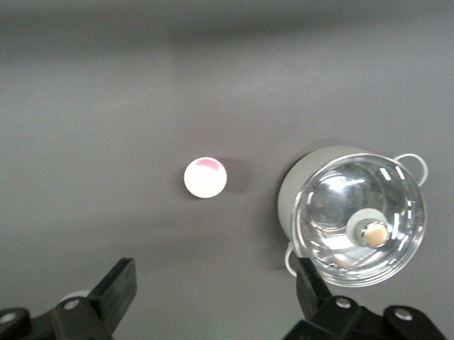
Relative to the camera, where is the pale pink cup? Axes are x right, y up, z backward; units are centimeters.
(-4.2, -1.3, -50.3)

